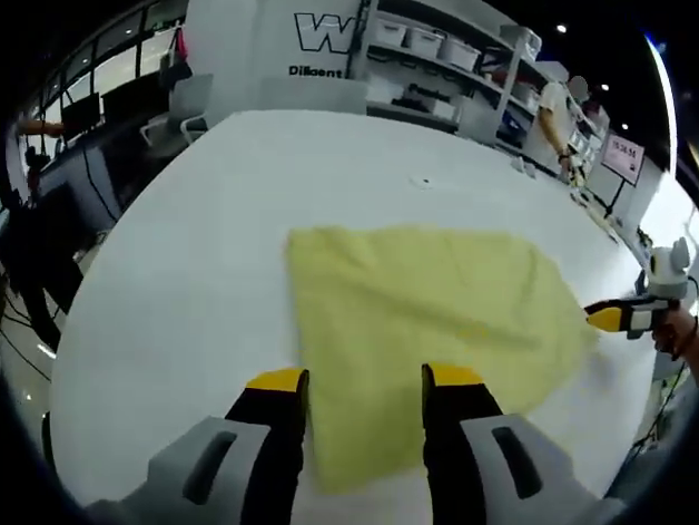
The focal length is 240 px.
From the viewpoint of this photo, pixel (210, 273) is 18 centimetres away.
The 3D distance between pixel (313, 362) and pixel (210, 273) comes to 12 centimetres.
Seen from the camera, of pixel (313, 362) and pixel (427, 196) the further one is pixel (427, 196).
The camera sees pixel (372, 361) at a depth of 15 centimetres.
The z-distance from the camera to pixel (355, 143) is 48 centimetres.
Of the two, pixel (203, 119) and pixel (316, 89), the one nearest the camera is pixel (316, 89).
